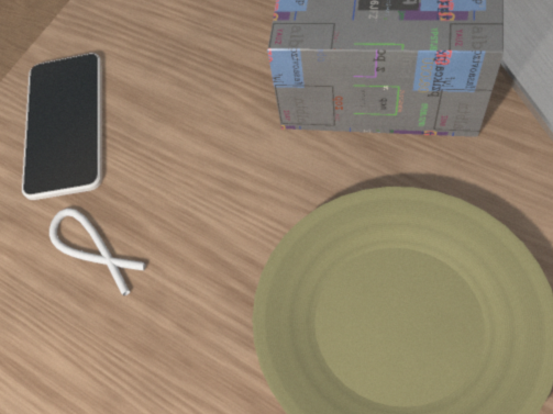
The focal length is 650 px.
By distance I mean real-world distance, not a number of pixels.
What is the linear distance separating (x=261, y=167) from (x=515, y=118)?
8.41 inches

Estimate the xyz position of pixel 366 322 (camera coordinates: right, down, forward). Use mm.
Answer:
(67, 86, 490)

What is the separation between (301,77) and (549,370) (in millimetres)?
272

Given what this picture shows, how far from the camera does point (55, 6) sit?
179.8 cm

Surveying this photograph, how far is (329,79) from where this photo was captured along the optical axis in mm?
509

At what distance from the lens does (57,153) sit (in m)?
0.586

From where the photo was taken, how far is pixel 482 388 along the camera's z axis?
1.500 feet

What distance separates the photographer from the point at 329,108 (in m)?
0.543

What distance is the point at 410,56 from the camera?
0.475 m

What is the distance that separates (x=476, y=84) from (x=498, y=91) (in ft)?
0.295

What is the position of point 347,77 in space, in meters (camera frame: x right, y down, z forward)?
(0.054, -0.099, 0.504)

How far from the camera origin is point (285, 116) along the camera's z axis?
1.844ft

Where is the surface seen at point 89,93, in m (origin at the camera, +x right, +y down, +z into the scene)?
(-0.180, -0.109, 0.613)

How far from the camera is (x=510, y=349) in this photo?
0.465 meters

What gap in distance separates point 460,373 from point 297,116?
0.242m

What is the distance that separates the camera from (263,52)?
0.622 m
